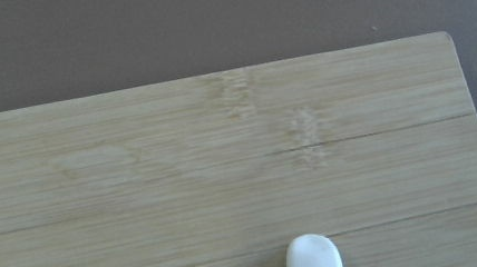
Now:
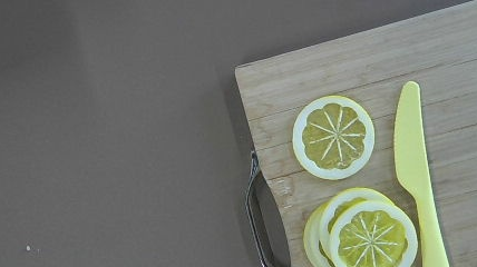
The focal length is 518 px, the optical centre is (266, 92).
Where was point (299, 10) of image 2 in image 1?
out of view
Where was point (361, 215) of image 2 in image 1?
out of view
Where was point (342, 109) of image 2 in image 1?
out of view
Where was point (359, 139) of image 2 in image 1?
out of view
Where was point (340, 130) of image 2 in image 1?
out of view
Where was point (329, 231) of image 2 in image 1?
out of view
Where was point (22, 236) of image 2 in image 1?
out of view
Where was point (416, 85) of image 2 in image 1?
out of view
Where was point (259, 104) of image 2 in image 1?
out of view
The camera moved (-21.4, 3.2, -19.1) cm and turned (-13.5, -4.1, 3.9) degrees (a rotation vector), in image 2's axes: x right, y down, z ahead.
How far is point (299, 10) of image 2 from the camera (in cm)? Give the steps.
Same point in image 1: out of view, so can't triangulate
Depth by eye ≈ 38.9 cm
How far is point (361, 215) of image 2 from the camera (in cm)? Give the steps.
Same point in image 1: out of view, so can't triangulate
Depth by eye ≈ 34.8 cm
